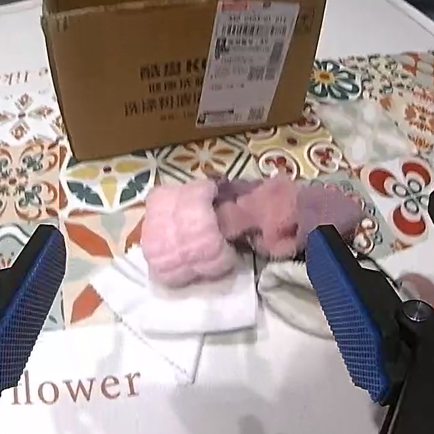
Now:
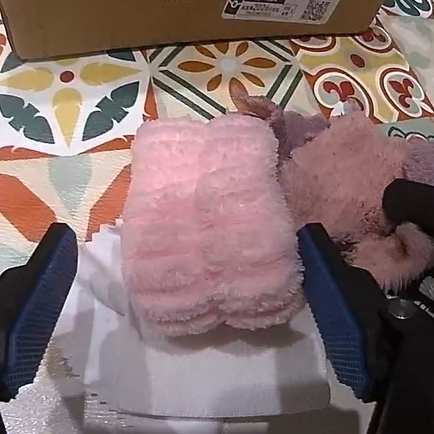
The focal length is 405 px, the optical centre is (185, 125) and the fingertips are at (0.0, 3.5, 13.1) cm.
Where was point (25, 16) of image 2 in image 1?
[82, 137]
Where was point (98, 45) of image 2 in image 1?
[125, 149]
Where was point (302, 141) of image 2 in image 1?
[244, 193]
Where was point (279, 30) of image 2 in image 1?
[236, 128]
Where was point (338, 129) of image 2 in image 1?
[268, 185]
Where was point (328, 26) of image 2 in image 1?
[268, 121]
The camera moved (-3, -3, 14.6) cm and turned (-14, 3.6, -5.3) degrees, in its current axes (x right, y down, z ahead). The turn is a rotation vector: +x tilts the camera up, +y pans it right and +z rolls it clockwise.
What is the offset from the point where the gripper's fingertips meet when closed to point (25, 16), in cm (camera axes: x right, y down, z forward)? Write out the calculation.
Same point in image 1: (82, 137)
Lens distortion: too large to triangulate
Depth by eye ≈ 18.3 cm
Right of the camera ≈ -7.8 cm
Down from the camera ≈ -5.4 cm
From the fingertips = (right, down, depth) − fingertips = (-7.8, -5.4, 18.3) − (0.0, 3.5, 13.1) = (-7.8, -8.9, 5.2) cm
Would closing now pinch that exact spot? no
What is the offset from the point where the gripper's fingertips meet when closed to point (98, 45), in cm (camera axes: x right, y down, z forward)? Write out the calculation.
Same point in image 1: (125, 149)
Lens distortion: small
Without the rotation = (125, 149) rotated by (14, -3.6, 5.3) degrees = (100, 42)
Disparity in y = 42 − 45 = -3 px, too small to triangulate
Depth by eye ≈ 21.3 cm
Right of the camera ≈ -4.7 cm
Down from the camera ≈ -4.4 cm
From the fingertips = (right, down, depth) − fingertips = (-4.7, -4.4, 21.3) − (0.0, 3.5, 13.1) = (-4.7, -7.9, 8.2) cm
Would closing now pinch that exact spot? no
